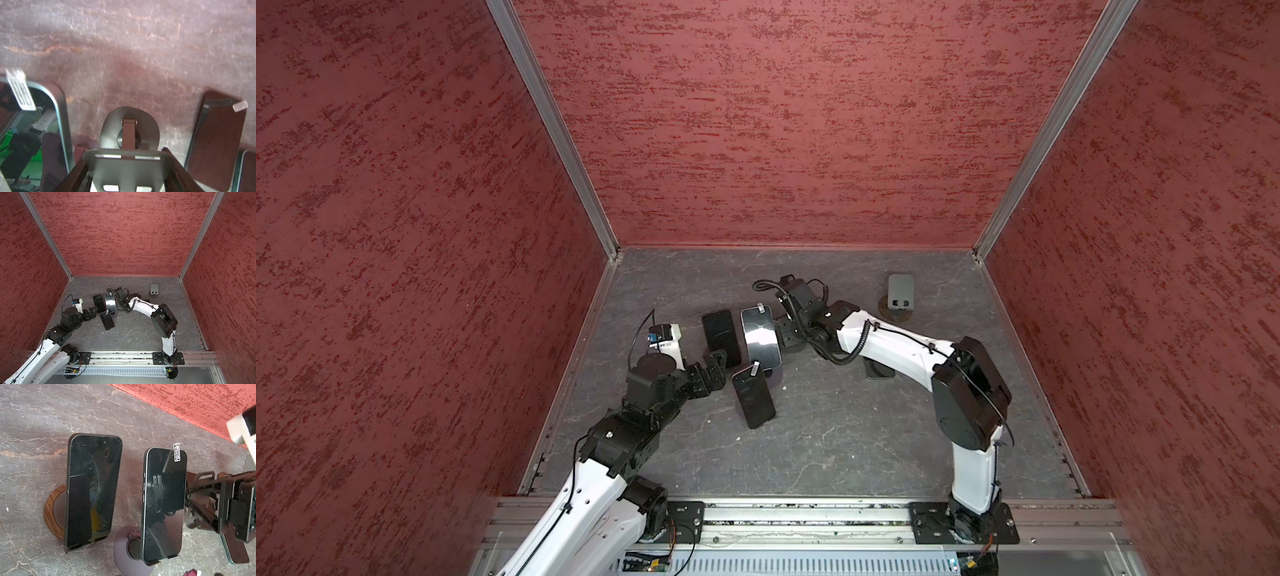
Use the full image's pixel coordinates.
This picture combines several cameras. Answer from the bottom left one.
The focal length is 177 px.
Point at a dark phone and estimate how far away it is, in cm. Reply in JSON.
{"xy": [237, 550], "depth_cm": 43.1}
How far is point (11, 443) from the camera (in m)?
0.30
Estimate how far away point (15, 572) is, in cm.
22.5
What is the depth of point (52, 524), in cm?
26.5
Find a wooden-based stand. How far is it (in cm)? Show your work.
Position in the image: (51, 507)
Edge pixels: (53, 534), (55, 488)
Apparent size = sqrt((55 - 53)^2 + (534 - 488)^2) = 46 px
Real size ≈ 6.9 cm
Depth = focal length * real size / apparent size = 177 * 6.9 / 46 = 26.6 cm
